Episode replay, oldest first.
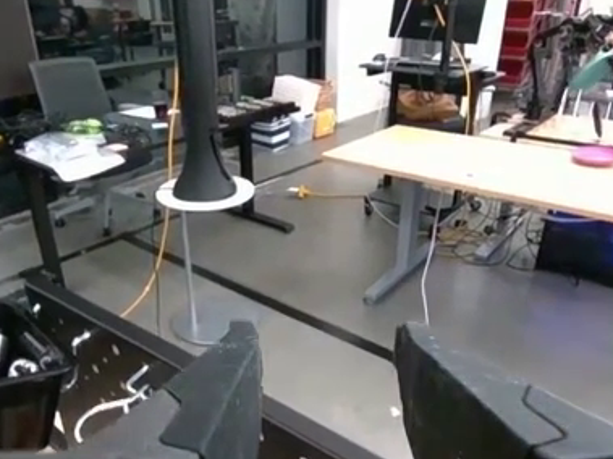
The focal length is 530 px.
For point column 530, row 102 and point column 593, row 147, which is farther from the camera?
point column 530, row 102

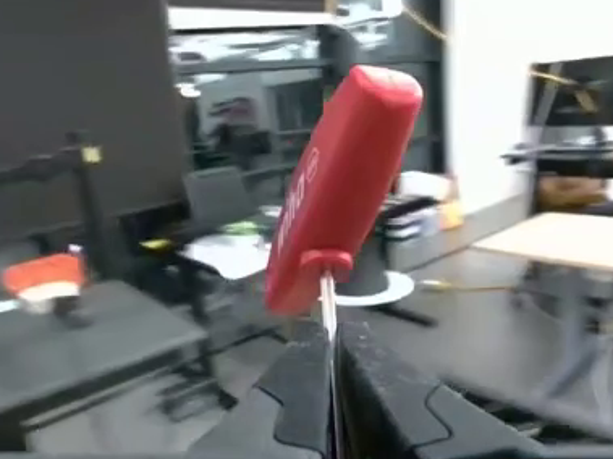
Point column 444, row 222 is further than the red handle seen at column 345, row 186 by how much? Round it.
17 ft

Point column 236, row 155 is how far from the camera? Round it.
13 ft

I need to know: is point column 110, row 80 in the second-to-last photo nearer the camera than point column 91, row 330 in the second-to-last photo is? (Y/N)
N

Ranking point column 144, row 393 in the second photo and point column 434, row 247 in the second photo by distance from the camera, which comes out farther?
point column 434, row 247 in the second photo

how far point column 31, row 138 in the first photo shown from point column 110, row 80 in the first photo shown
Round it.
5 ft

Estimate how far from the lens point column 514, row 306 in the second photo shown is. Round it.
11 ft

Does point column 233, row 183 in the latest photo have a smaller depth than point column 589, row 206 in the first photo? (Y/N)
N

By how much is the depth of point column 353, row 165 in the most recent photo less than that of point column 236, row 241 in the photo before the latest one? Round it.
10 ft

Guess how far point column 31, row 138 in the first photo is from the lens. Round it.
8 ft

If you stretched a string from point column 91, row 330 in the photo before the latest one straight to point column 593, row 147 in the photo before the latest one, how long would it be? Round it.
8 ft

